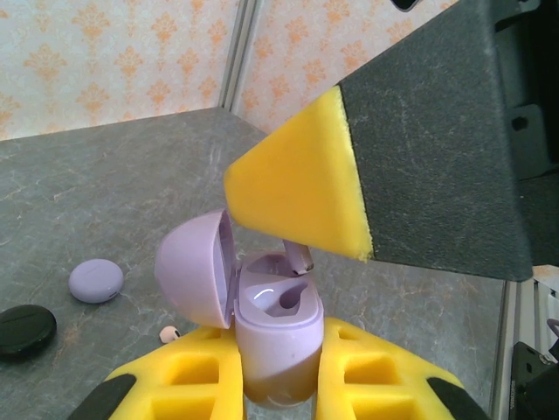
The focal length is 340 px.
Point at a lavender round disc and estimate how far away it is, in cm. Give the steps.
Pixel: (96, 280)
Edge pixels: (96, 259), (96, 304)
Size in pixels = 304 - 259 = 45 px
Physical size ≈ 4.7 cm
Depth = focal length * physical size / size in pixels = 340 * 4.7 / 45 = 35.5 cm
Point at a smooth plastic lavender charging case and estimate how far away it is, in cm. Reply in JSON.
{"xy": [278, 337], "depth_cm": 6.8}
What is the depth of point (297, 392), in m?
0.073
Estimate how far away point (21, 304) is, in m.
0.316
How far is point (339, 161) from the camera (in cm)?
6.7
